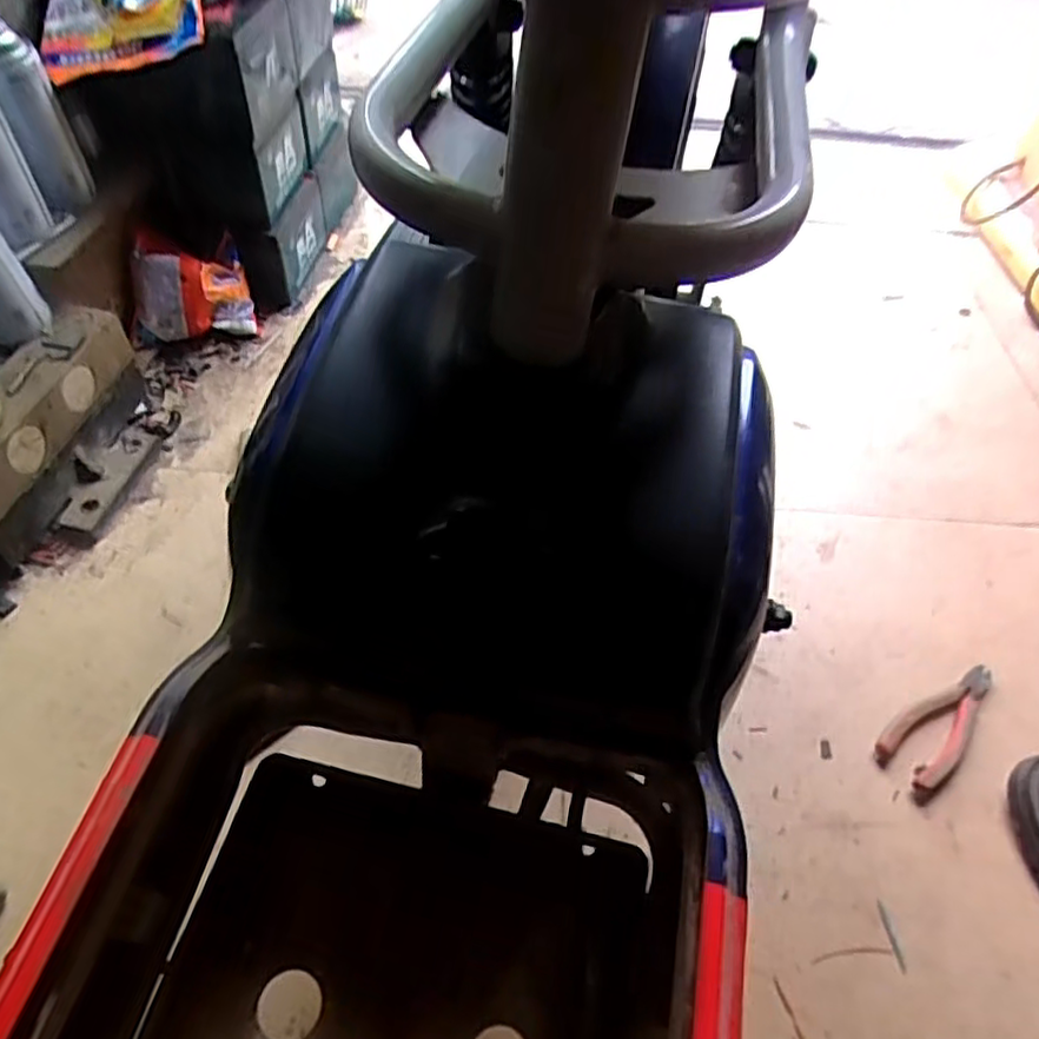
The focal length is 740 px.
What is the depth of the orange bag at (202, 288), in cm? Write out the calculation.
Opposite edges: (132, 288), (249, 288)
True span across the view ≈ 13.4 cm
Span in pixels = 249 - 132 = 117 px
Depth = focal length × true span / span in pixels = 740 × 13.4 / 117 = 84.8 cm
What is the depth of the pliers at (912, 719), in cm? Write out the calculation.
Opposite edges: (976, 665), (883, 768)
True span across the view ≈ 11.8 cm
Span in pixels = √((976 - 883)² + (768 - 665)²) = 139 px
Depth = focal length × true span / span in pixels = 740 × 11.8 / 139 = 62.8 cm
